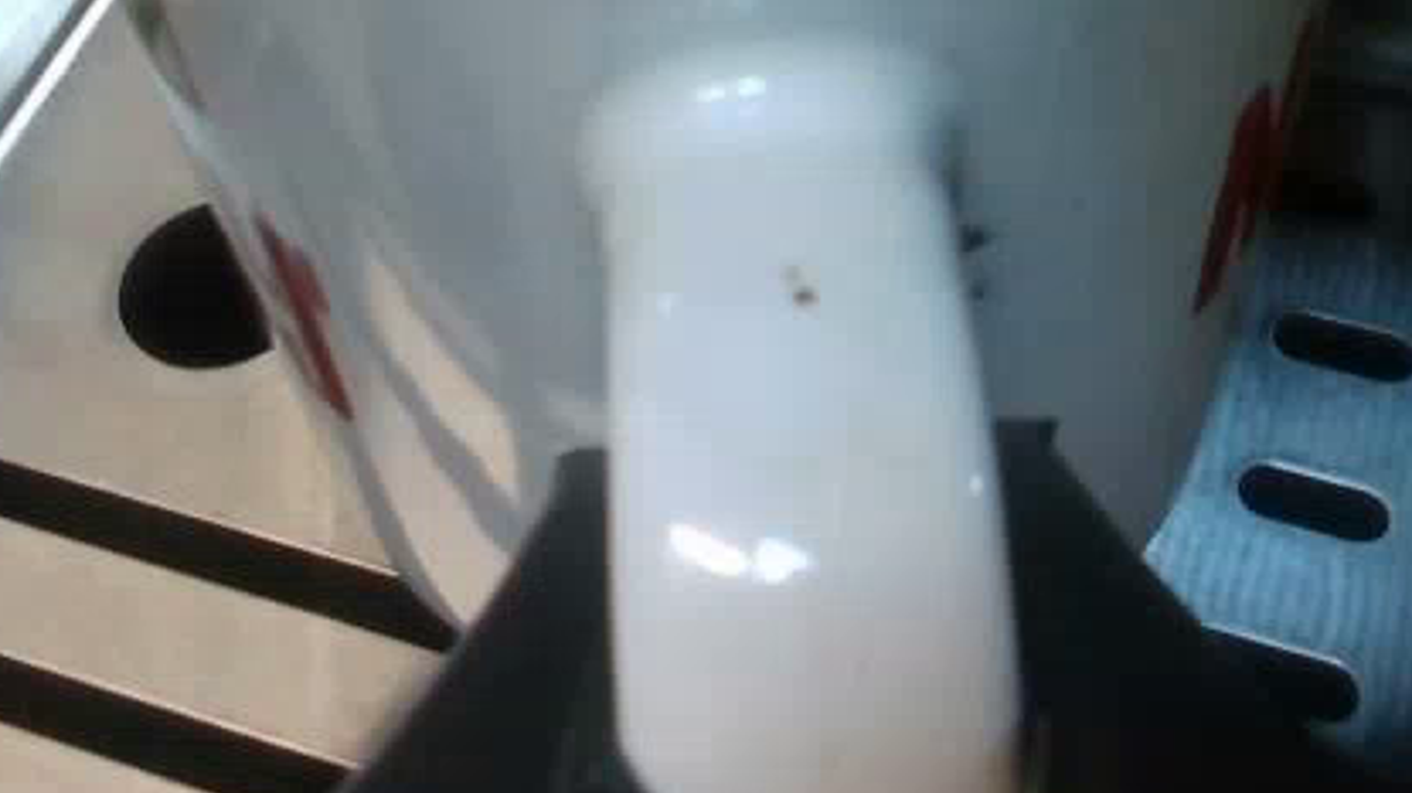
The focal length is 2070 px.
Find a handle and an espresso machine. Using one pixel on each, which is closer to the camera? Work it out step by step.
Handle: pixel (814, 621), depth ≈ 8.0 cm
Espresso machine: pixel (42, 610), depth ≈ 17.4 cm
Depths: 8.0 < 17.4
Answer: handle
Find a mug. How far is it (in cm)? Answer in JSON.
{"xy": [753, 161], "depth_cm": 9.4}
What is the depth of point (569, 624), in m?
0.081
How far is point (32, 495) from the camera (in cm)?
18.1
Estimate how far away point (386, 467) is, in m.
0.143
